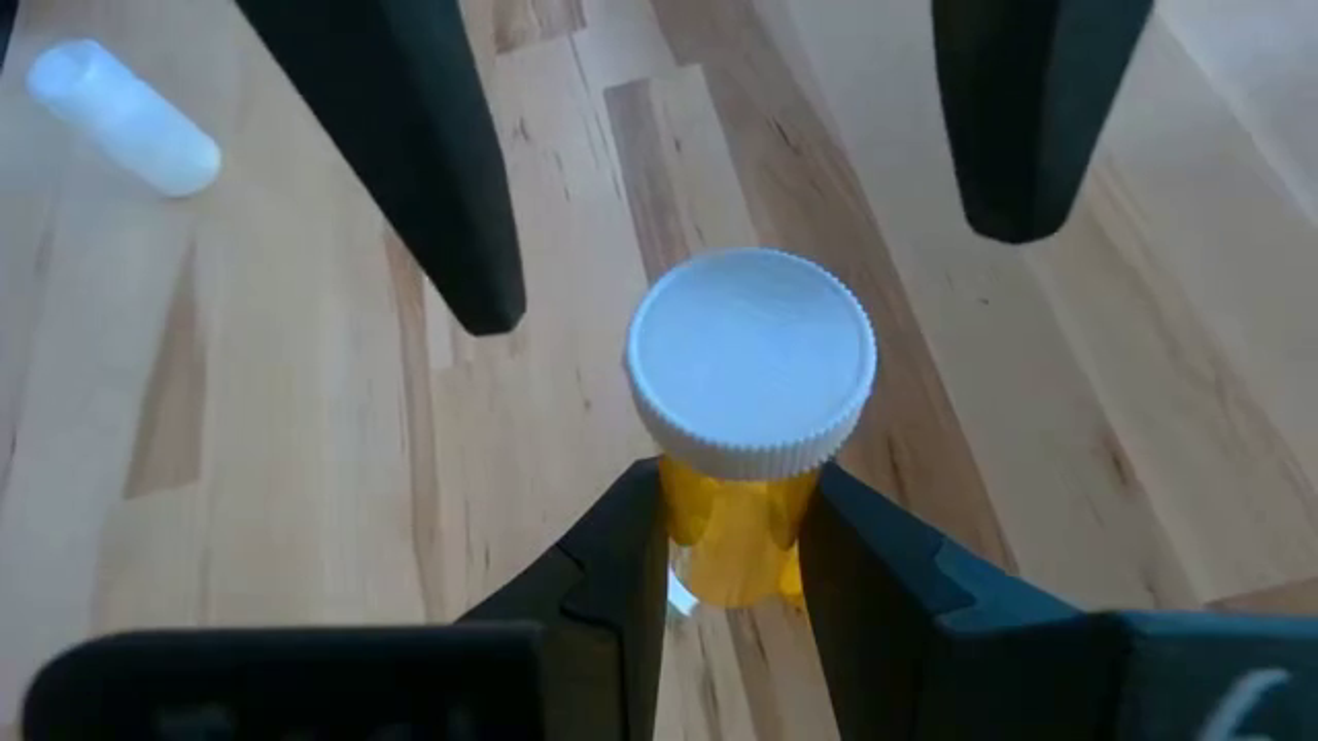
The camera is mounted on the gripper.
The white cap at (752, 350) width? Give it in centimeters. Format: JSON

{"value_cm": 2.5}

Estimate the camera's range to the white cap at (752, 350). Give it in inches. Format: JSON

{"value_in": 2.7}

